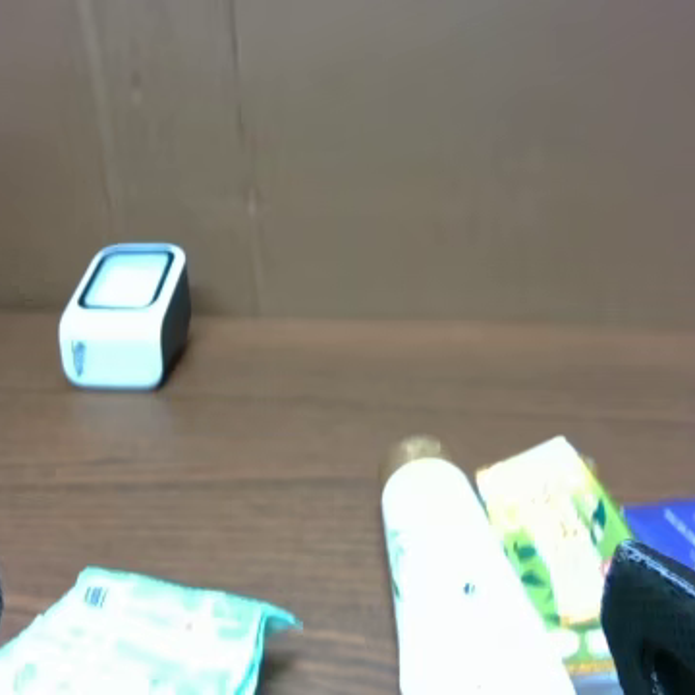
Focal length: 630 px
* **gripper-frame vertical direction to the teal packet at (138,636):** Down
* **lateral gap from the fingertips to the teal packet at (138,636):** 7 cm to the left
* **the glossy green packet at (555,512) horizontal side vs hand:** Right
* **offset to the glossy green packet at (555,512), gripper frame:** 12 cm to the right, 13 cm down and 17 cm forward
